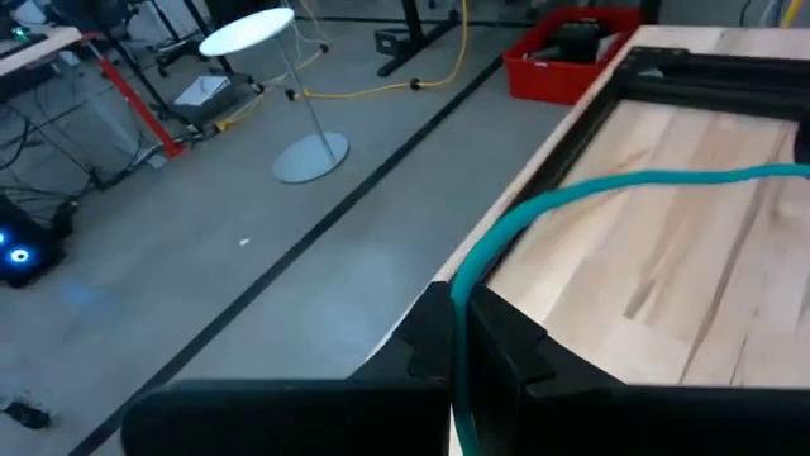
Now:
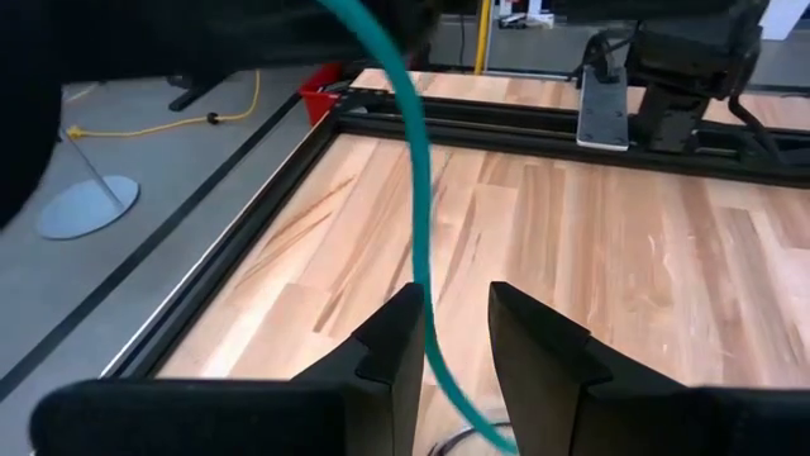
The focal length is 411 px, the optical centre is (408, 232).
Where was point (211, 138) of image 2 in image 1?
[411, 103]
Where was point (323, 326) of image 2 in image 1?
[636, 313]
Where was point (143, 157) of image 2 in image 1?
[353, 118]
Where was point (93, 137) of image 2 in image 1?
[317, 98]
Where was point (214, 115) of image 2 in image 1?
[416, 81]
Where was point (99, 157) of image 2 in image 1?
[319, 116]
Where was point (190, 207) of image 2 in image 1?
[390, 166]
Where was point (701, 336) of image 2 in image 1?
out of view
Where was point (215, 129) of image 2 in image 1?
[416, 95]
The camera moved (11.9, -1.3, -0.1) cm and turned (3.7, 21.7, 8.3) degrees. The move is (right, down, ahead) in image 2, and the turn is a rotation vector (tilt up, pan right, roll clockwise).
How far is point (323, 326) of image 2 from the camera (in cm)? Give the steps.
In image 1: (636, 313)
Lens distortion: small
Without the rotation = (636, 313) rotated by (-3.7, -21.7, -8.3) degrees = (472, 310)
Shift in x = 472 - 323 = 149 px
Pixels from centre = 472 - 408 = 64 px
Depth = (focal length * move right - pixels from centre * move ahead) / shift = (411 * 11.9 - 64 * (-0.1)) / 149 = (4890.9 - (-6.4)) / 149 = 4897.3 / 149 = 32.9 cm
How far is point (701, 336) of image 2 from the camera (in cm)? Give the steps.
In image 1: out of view, so can't triangulate
Depth ≈ 29.2 cm
